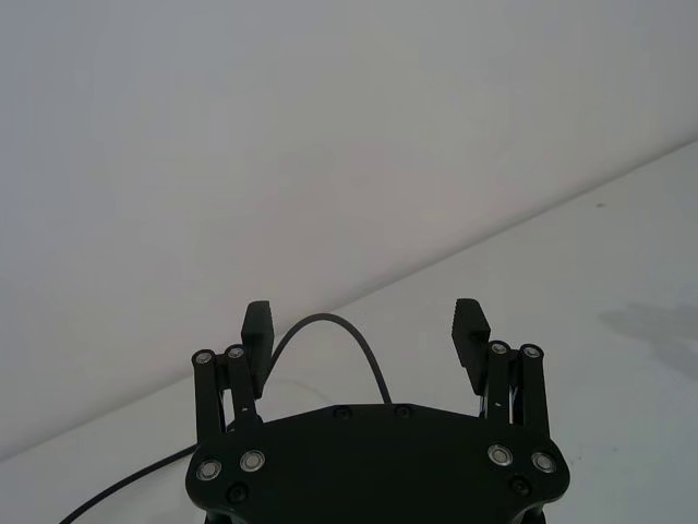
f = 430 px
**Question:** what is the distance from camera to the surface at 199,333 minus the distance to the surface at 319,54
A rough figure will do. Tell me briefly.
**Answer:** 6 centimeters farther.

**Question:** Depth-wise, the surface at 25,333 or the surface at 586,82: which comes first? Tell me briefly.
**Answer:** The surface at 25,333 is nearer.

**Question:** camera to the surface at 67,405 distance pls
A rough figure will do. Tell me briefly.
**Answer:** Maybe 38 centimeters.

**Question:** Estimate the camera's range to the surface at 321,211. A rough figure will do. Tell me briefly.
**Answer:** Its depth is about 41 centimeters.

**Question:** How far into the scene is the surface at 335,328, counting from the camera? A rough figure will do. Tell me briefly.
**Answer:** The surface at 335,328 sits about 44 centimeters away.

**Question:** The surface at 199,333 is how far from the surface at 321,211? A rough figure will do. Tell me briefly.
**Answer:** It's about 17 centimeters.

